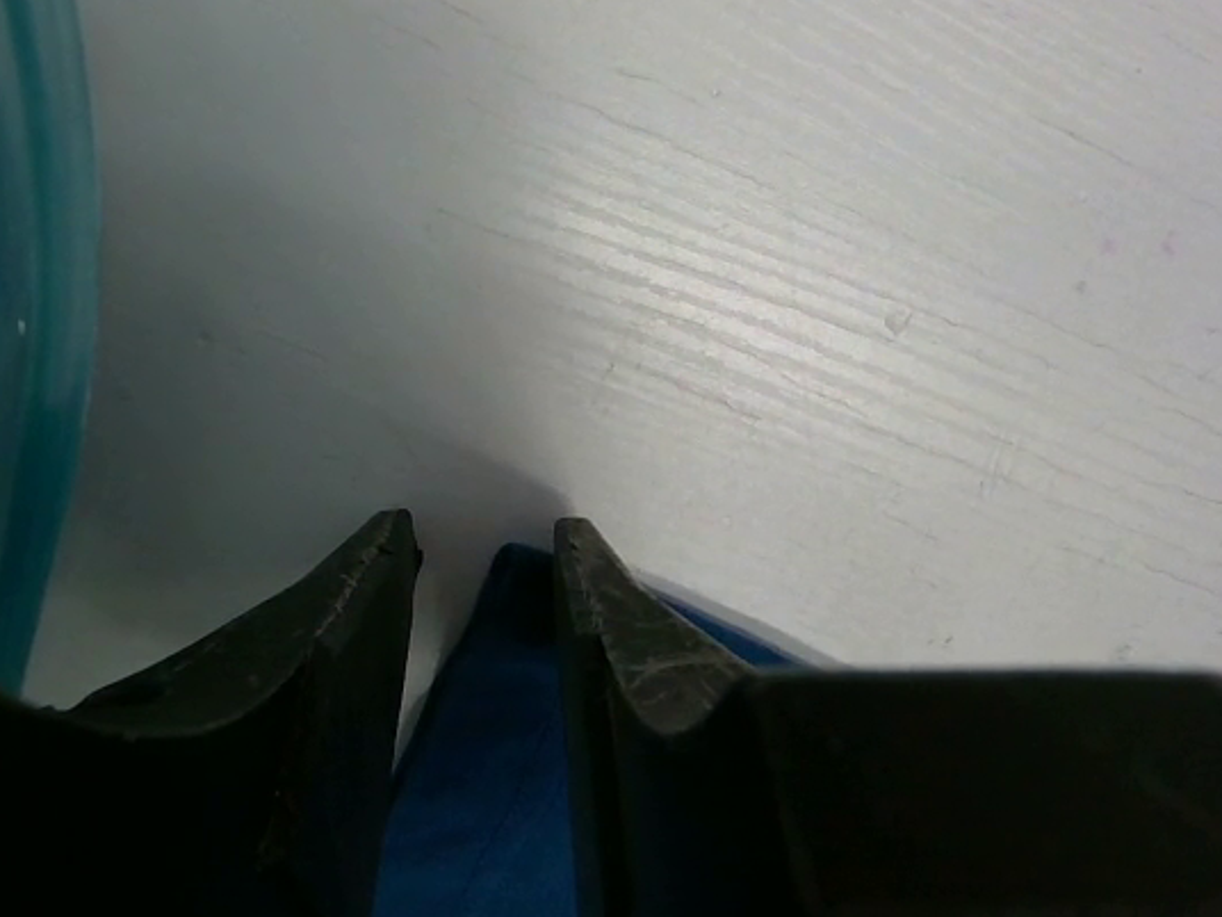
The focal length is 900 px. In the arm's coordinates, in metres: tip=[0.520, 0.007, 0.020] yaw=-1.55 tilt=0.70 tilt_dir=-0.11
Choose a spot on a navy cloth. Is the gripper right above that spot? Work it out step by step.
Navy cloth: pixel (477, 883)
Spot straight below the gripper: (480, 530)
Offset right in the image ≈ -0.001 m
Offset up in the image ≈ -0.071 m
Image right, in the arm's axes = (cos(yaw), sin(yaw)) = (cos(-1.55), sin(-1.55)) = (0.021, -1.000)
Image up, in the arm's axes = (-sin(yaw), cos(yaw)) = (1.000, 0.021)
Move = offset right × image right + offset up × image up = -0.001 × (0.021, -1.000) + (-0.071) × (1.000, 0.021) = (-0.071, 0.000) m
New position = tip + move = (0.520, 0.007) + (-0.071, 0.000) = (0.449, 0.007) m
Length of the move = √((-0.071)² + 0.000²) = 0.071 m
Lined up (within 0.02 m)? 0.071 ≥ 0.02, so no
